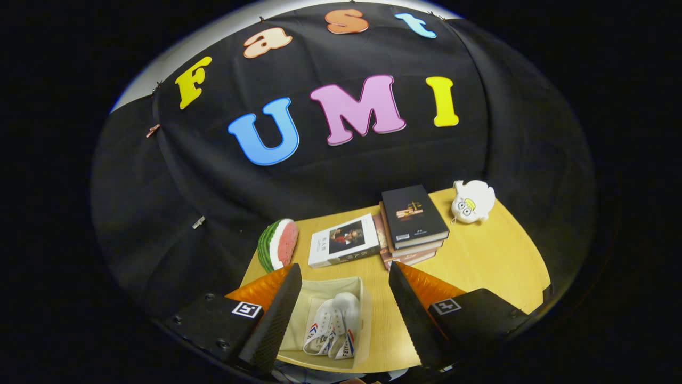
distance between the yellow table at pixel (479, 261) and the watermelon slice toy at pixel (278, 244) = 72cm
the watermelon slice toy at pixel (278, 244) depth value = 61cm
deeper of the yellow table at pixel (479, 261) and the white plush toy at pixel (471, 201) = the white plush toy
